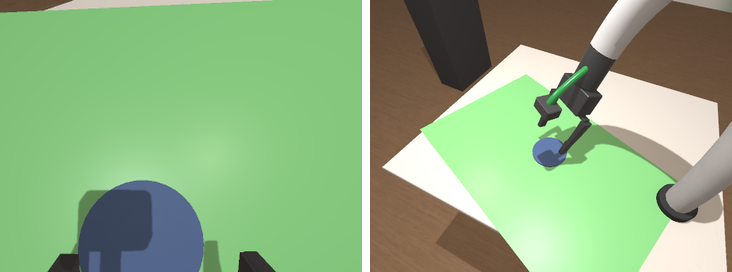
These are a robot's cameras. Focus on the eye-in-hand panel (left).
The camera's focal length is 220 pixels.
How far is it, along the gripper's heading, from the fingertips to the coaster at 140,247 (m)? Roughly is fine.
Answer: 0.05m
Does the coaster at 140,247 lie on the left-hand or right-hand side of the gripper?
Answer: left
